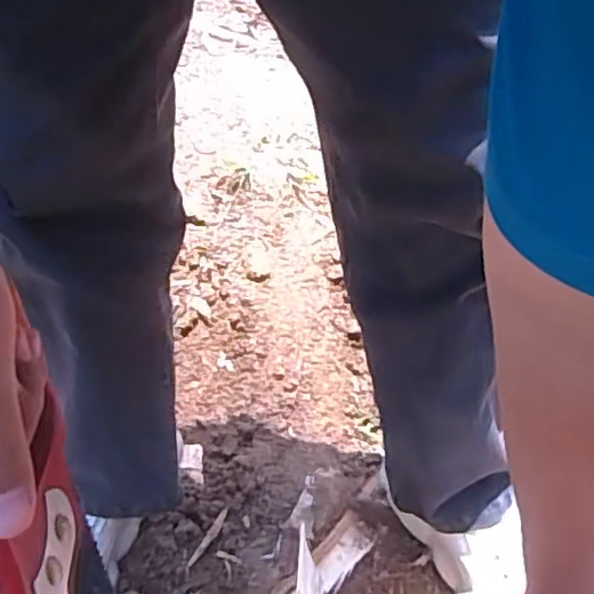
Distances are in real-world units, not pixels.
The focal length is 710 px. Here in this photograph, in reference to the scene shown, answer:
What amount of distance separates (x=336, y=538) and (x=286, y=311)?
0.286 m

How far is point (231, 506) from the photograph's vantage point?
0.803 meters

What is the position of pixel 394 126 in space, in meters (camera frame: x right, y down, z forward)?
(0.066, -0.116, 0.486)

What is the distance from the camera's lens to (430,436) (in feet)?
2.250

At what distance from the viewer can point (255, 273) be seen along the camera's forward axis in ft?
3.069

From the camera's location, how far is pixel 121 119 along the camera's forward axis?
522 mm

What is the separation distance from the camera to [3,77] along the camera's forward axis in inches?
17.97

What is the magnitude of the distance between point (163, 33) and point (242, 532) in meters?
0.529

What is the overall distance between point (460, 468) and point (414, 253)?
9.42 inches

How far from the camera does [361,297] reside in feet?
2.087

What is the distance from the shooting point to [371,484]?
0.838m

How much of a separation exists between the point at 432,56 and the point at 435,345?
0.259m

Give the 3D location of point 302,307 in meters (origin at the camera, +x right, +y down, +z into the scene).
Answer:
(0.006, 0.014, 0.921)

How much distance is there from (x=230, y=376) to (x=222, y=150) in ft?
1.125

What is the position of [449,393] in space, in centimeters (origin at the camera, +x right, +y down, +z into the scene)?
(13.8, 8.8, 64.5)

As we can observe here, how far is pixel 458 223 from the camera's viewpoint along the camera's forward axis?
1.693 feet

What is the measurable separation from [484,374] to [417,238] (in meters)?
0.144

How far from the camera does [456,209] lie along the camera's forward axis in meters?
0.509
